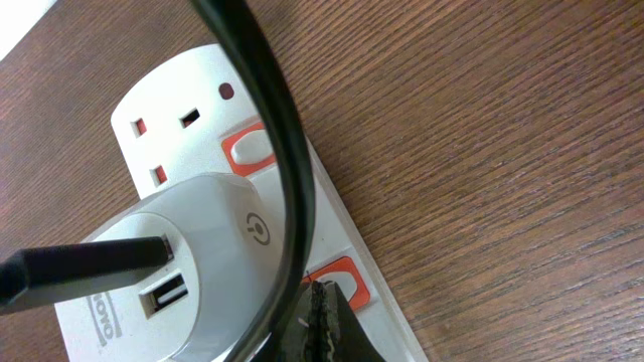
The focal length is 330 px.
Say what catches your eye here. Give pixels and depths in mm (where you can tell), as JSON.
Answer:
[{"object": "red-rimmed switch", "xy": [346, 282]}, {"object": "black cable", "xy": [268, 120]}, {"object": "white adapter", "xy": [201, 250], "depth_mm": 76}, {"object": "socket", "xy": [191, 120], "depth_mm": 124}]

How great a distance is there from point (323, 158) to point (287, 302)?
0.066 m

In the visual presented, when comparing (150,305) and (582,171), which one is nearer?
(150,305)

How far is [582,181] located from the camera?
0.100 metres

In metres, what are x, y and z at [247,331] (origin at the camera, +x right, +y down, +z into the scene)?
(-0.017, 0.036, 0.078)

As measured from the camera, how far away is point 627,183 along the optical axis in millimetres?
97

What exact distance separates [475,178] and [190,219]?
0.297ft

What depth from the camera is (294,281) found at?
7.1 centimetres

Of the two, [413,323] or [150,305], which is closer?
[150,305]

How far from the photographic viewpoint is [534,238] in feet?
0.340

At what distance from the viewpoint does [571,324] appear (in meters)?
0.099

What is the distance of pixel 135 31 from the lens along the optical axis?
0.555ft

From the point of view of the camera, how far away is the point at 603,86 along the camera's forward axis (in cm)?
10.0

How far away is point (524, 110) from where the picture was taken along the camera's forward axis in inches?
4.20

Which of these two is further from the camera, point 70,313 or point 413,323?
point 413,323

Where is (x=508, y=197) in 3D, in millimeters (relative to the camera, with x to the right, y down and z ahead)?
(62, 6, 107)

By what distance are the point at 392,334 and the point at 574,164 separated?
0.077m

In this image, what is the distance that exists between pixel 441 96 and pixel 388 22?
35 millimetres
